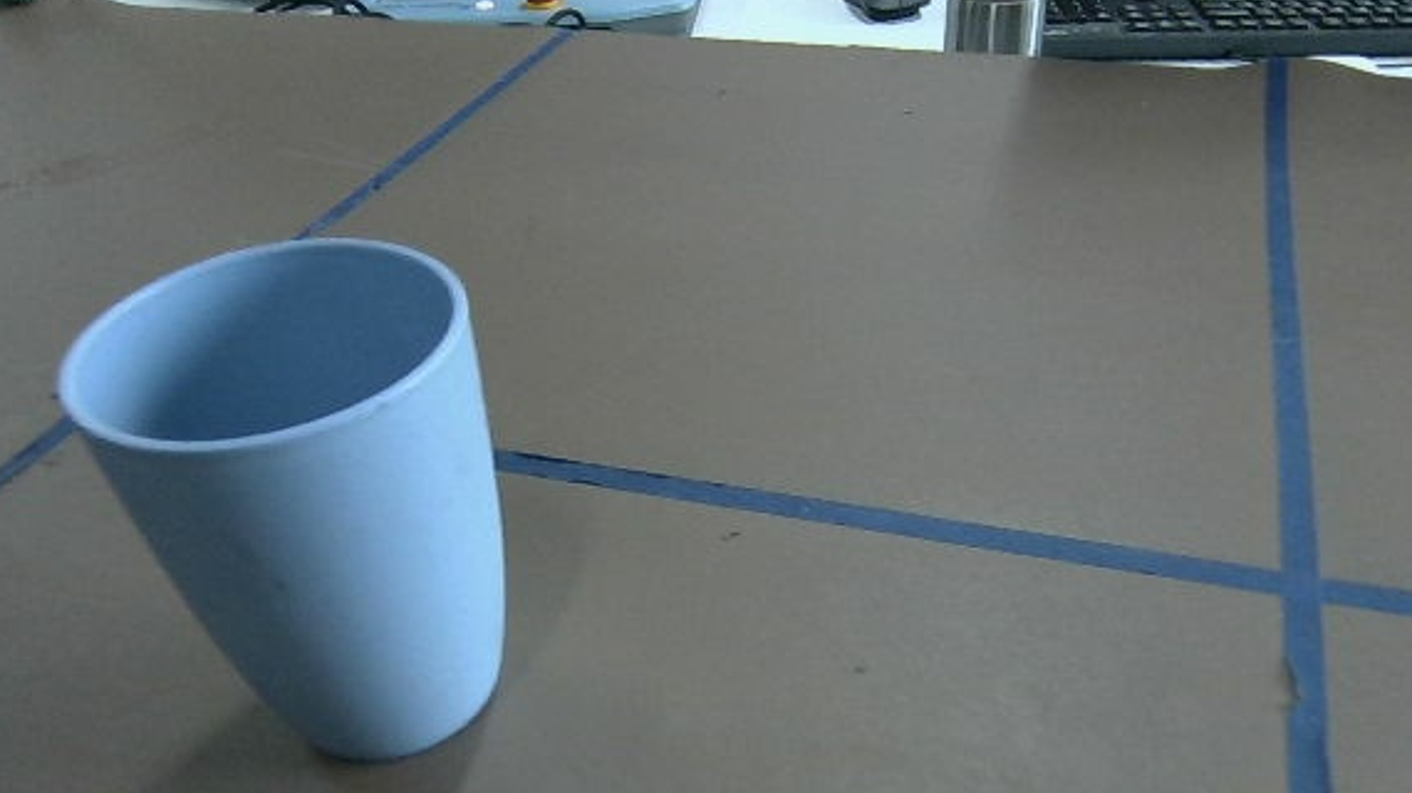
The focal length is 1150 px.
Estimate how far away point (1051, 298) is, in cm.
44.2
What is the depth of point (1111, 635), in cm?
31.0
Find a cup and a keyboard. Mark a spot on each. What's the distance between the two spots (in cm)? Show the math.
Cup: at (278, 402), depth ≈ 27.9 cm
Keyboard: at (1286, 18), depth ≈ 90.3 cm
Difference across the image ≈ 65.5 cm
Depth difference = 90.3 − 27.9 = 62.4 cm
Straight-line distance = √(difference across the image² + depth difference²) = √(65.5² + 62.4²) = 90.5 cm
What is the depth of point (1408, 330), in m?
0.417
